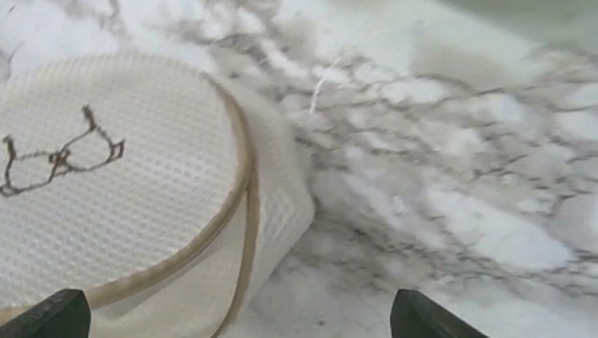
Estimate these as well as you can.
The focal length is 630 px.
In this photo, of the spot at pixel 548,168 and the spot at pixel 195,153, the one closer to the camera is the spot at pixel 195,153.
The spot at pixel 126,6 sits 43 cm from the camera.
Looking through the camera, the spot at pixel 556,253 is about 30 cm away.
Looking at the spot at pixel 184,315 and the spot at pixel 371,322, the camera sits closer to the spot at pixel 184,315.
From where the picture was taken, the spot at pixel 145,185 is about 25 cm away.
